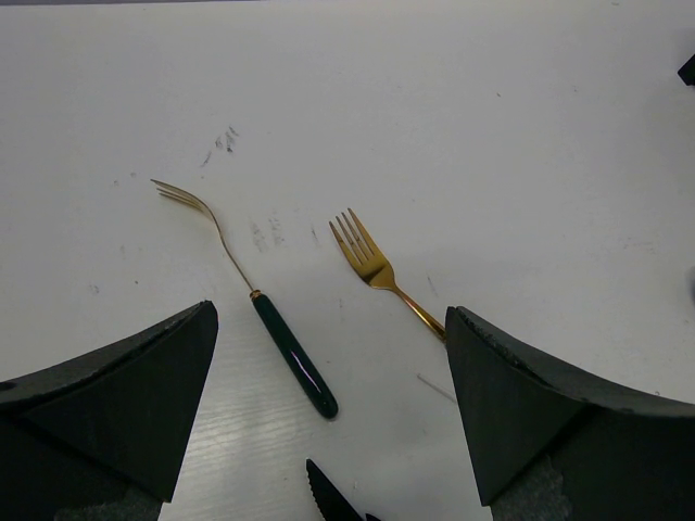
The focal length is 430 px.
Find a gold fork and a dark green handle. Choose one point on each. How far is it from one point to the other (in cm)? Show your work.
Gold fork: pixel (363, 254), depth ≈ 28.8 cm
Dark green handle: pixel (298, 360), depth ≈ 24.7 cm
Difference across the image ≈ 7.4 cm
Depth difference = 28.8 - 24.7 = 4.1 cm
Straight-line distance = √(difference across the image² + depth difference²) = √(7.4² + 4.1²) = 8.5 cm
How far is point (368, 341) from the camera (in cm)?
26.6
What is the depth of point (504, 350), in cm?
10.1
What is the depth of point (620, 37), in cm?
44.6
